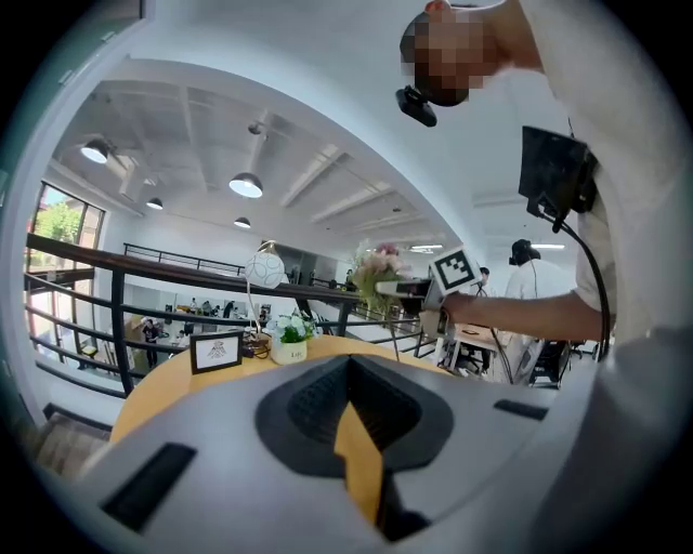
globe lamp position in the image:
(264, 268)
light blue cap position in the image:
not in view
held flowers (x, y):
(373, 271)
